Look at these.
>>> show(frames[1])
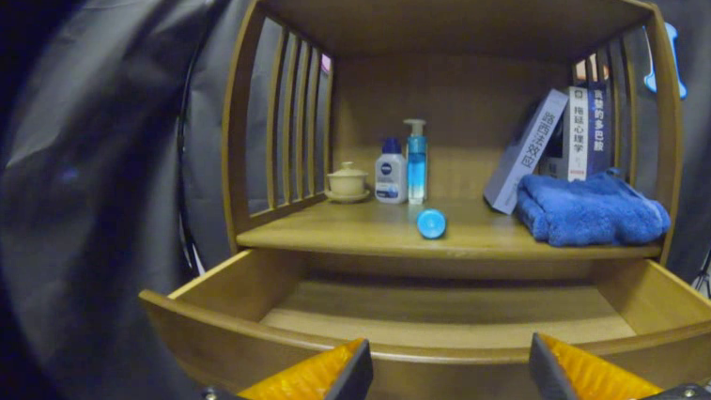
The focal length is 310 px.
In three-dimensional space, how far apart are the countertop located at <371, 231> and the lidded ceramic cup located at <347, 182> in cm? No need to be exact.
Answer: 23
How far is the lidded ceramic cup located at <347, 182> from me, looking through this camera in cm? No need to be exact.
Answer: 60
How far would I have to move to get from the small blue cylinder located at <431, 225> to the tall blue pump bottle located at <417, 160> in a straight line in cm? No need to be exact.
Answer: 28
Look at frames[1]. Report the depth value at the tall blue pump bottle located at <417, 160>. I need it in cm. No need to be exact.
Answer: 59
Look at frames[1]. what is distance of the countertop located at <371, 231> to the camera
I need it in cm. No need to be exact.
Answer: 39
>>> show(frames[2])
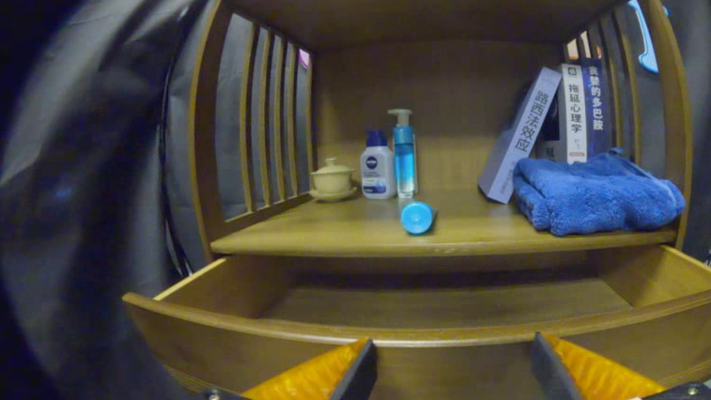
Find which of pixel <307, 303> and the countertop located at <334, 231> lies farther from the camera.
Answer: pixel <307, 303>
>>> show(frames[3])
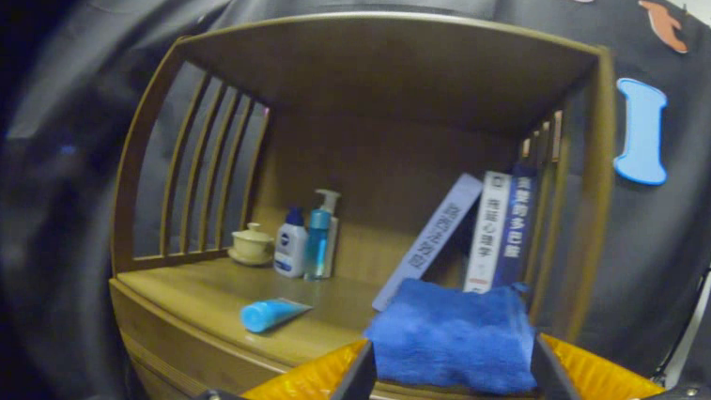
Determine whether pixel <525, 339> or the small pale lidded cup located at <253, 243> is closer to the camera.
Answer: pixel <525, 339>
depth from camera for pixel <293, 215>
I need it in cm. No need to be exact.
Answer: 56
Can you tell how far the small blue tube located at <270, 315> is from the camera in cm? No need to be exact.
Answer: 31
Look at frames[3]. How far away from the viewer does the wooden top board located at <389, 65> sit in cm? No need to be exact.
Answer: 37
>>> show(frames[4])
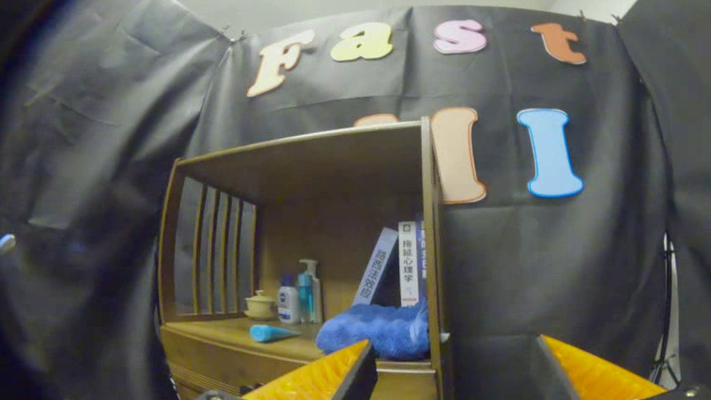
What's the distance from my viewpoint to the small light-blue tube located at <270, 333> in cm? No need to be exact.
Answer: 48
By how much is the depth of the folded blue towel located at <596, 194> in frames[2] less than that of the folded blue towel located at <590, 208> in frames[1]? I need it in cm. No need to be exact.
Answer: 4
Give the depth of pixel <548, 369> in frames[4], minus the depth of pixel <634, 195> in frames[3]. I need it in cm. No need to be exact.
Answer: -38
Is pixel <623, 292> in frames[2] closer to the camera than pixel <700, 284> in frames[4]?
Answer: Yes
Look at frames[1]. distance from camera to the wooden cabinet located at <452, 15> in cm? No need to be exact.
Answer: 41
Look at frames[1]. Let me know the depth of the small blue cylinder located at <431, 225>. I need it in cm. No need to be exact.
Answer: 33
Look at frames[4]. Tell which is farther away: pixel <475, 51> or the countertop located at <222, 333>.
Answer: pixel <475, 51>
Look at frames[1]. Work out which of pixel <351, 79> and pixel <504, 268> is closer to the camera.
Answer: pixel <504, 268>
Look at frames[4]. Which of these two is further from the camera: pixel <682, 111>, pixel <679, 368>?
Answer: pixel <682, 111>
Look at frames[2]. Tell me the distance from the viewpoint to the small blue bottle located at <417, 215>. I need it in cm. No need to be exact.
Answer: 30
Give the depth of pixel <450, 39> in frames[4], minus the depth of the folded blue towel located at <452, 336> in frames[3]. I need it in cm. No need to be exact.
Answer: 72
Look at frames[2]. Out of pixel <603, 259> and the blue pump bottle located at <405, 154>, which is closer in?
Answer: pixel <603, 259>
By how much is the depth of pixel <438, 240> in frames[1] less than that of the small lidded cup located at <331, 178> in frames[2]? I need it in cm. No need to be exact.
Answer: 23
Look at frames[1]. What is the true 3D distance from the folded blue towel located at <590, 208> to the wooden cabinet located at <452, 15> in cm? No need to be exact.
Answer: 41
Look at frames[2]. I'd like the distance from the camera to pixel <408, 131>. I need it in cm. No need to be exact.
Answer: 54
